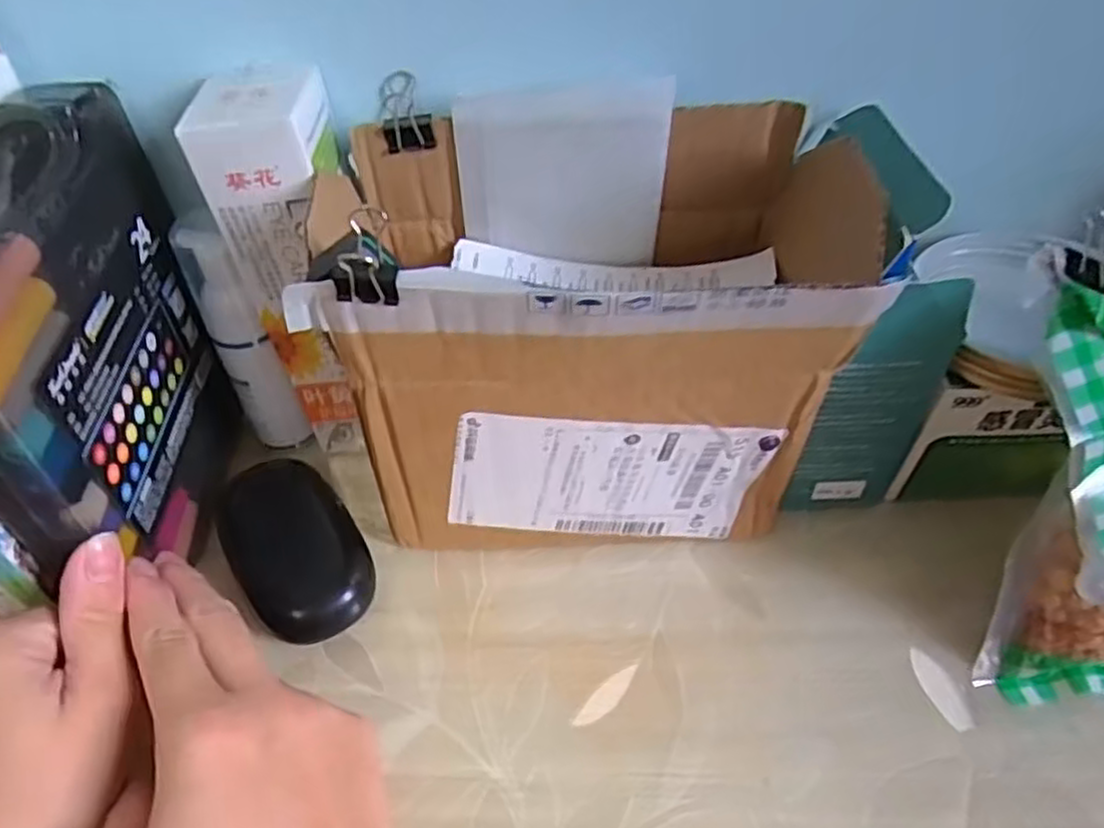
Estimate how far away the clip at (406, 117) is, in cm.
28.6
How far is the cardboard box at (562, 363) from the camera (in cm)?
31.2
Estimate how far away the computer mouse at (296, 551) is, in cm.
33.9
